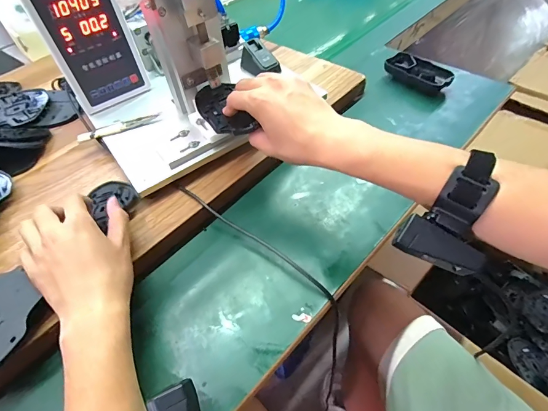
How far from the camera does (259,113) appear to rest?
347 mm

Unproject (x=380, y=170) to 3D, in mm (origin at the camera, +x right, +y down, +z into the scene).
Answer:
(96, -32, 315)

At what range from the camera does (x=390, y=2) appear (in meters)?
1.160

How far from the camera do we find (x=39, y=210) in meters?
0.349

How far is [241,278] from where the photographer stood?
1.273 ft

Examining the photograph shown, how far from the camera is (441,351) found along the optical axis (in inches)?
18.04

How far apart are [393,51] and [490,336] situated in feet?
1.919

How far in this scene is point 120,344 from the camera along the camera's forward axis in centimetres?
28.7

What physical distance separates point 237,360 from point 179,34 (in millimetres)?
364

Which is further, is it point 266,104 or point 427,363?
point 427,363

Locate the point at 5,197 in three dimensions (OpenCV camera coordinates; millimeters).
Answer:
(-358, -11, 452)

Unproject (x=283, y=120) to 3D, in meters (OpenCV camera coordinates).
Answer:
(0.009, -0.084, 0.339)

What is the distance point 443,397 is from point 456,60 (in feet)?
3.921

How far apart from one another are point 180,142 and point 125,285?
20.6cm

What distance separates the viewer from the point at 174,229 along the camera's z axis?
0.404 m

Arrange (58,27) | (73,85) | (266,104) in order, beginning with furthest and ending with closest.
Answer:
(73,85) → (58,27) → (266,104)

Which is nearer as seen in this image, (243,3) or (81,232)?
(81,232)

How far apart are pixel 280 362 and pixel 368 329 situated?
0.849 ft

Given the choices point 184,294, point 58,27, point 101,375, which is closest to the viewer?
point 101,375

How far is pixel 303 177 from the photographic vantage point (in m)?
0.479

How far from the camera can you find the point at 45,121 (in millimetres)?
553

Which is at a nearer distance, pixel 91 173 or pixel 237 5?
pixel 91 173

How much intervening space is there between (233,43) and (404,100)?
30.2 cm
